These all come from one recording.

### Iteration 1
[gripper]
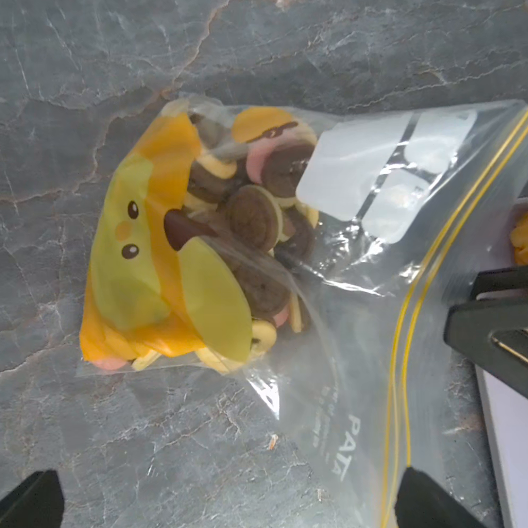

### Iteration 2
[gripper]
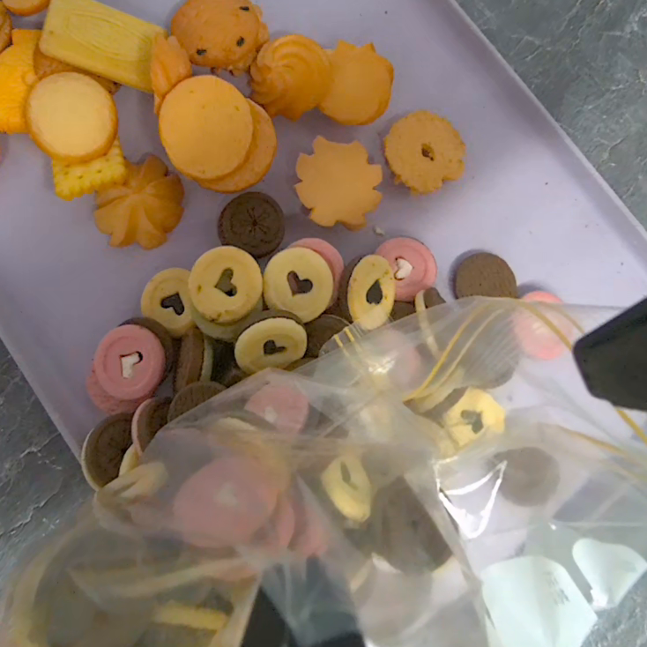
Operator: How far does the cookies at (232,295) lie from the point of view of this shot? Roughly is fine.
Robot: 10in
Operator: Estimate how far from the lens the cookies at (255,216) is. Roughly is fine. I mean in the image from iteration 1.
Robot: 6in
